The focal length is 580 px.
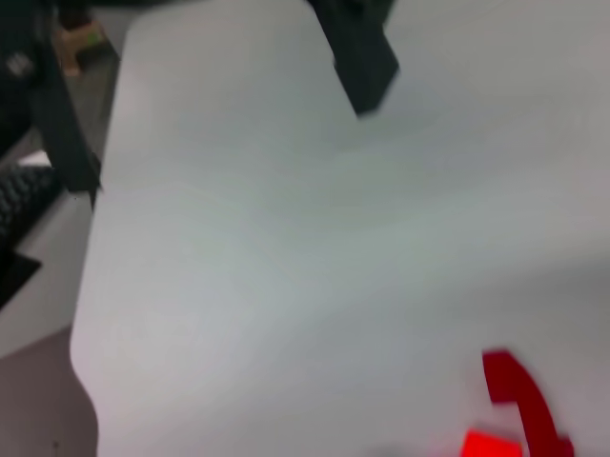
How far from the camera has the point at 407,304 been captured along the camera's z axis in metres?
0.265

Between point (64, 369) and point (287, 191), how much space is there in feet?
1.427

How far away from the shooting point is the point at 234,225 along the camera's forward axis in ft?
1.100

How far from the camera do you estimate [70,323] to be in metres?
0.611

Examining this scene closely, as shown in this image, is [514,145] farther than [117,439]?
Yes

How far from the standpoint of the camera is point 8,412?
0.667 meters

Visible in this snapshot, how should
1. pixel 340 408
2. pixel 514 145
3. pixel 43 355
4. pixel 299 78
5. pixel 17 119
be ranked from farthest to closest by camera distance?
pixel 17 119 → pixel 43 355 → pixel 299 78 → pixel 514 145 → pixel 340 408

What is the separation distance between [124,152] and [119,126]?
0.124ft

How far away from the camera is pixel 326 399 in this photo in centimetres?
24.7

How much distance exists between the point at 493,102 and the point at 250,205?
0.505 feet

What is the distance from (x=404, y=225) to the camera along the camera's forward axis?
29.7cm

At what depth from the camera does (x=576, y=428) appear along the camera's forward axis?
0.210 metres

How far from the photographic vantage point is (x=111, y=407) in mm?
278

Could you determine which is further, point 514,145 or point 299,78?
point 299,78

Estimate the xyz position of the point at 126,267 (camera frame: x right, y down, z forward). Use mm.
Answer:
(-108, 21, 340)

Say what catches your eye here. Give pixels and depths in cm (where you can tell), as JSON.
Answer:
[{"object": "arch block", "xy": [519, 401], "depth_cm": 21.5}, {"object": "wedge block", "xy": [491, 446]}]

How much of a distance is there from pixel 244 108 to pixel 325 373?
225mm

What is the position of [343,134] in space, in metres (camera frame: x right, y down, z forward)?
(0.020, -0.060, 0.360)
